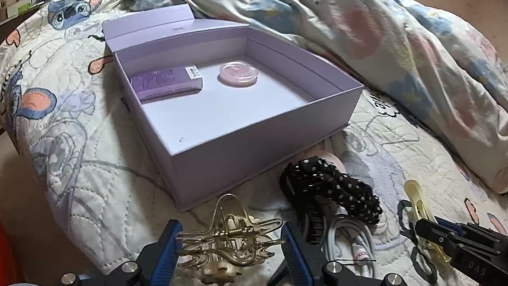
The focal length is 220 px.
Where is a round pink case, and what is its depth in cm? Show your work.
Location: (238, 73)
Endpoints: (218, 74), (258, 74)
Size in the image = 258 − 218 = 40 px
Physical size ≈ 5.4 cm
Distance = focal length × physical size ÷ size in the image = 220 × 5.4 ÷ 40 = 29.7 cm
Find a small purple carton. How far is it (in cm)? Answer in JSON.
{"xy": [167, 83], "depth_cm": 24.5}
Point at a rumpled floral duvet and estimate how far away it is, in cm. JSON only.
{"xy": [337, 7], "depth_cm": 34.3}
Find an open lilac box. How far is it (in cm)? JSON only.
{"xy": [266, 127], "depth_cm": 14.6}
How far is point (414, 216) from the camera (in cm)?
17.6
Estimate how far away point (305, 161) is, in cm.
15.3
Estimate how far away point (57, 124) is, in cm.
18.4
